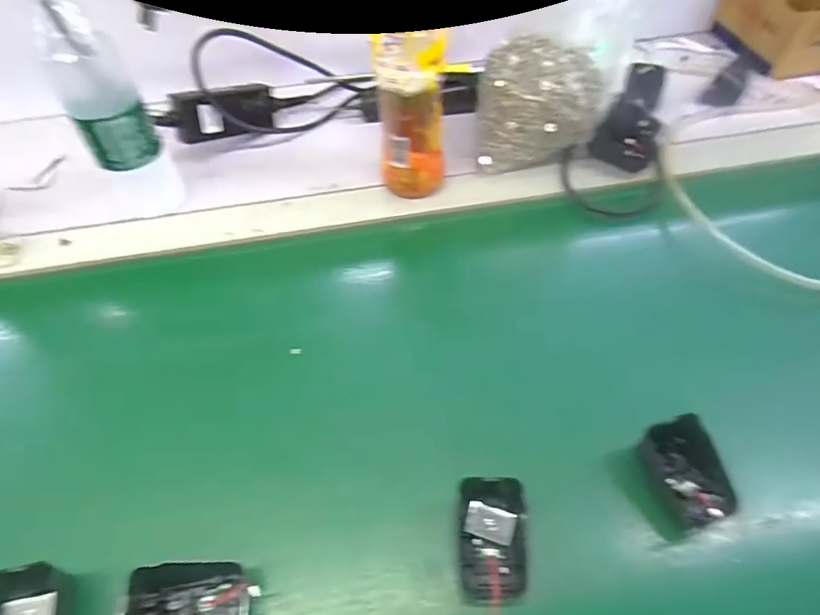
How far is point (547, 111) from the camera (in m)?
0.502
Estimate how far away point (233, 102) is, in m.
0.577
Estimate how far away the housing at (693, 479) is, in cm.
35.7
